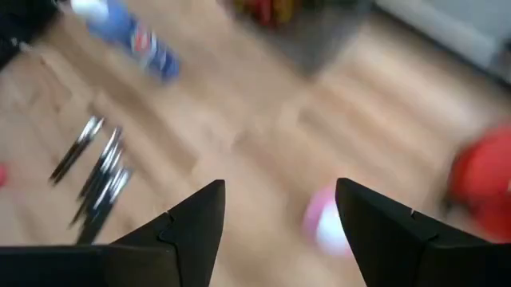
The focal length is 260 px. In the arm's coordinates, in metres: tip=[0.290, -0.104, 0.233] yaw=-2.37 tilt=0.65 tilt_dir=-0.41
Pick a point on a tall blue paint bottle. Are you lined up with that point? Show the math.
Tall blue paint bottle: pixel (114, 25)
Spot straight below the gripper: (320, 200)
Error right in the image ≈ -0.213 m
Error up in the image ≈ 0.195 m
Image right, in the arm's axes = (cos(yaw), sin(yaw)) = (cos(-2.37), sin(-2.37)) = (-0.717, -0.697)
Image up, in the arm's axes = (-sin(yaw), cos(yaw)) = (0.697, -0.717)
Move = error right × image right + error up × image up = -0.213 × (-0.717, -0.697) + 0.195 × (0.697, -0.717) = (0.289, 0.009) m
Target = tip + move = (0.290, -0.104) + (0.289, 0.009) = (0.579, -0.095) m
Distance to move = √(0.289² + 0.009²) = 0.289 m
Lined up (within 0.02 m)? 0.289 ≥ 0.02, so no
